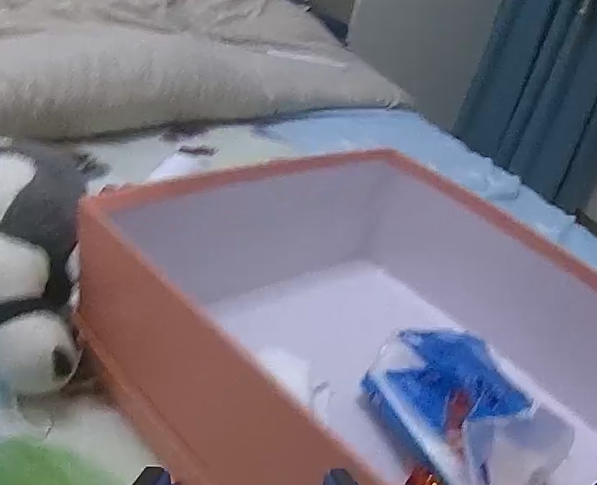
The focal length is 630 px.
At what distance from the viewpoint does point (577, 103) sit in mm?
2237

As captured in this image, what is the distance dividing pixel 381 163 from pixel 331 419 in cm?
25.1

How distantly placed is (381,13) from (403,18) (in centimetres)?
10.7

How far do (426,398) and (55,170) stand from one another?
0.32m

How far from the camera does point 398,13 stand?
213.1 centimetres

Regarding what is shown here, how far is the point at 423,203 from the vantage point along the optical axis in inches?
22.11

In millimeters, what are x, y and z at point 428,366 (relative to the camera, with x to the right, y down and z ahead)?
(89, 83, 422)

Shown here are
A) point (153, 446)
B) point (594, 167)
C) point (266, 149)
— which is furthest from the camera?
point (594, 167)

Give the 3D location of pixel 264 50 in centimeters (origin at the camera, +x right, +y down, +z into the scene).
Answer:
(-5.7, -34.9, 111.7)

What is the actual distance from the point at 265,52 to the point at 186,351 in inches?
33.61

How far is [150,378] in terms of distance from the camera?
352 mm

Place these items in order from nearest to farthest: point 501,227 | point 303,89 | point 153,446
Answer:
point 153,446, point 501,227, point 303,89

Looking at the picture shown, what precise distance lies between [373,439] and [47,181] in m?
0.30

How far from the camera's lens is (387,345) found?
18.65 inches

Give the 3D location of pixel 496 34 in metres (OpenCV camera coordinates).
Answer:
(0.809, -0.866, 2.424)

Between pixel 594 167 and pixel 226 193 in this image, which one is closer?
pixel 226 193

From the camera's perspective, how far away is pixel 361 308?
55.1 cm

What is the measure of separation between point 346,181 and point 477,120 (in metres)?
2.22

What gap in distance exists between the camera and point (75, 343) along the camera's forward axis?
37.9 centimetres

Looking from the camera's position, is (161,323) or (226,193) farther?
(226,193)

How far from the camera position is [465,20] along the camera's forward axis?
233.8 cm

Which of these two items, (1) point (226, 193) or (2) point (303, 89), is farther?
(2) point (303, 89)

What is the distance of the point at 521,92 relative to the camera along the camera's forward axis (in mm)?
2452
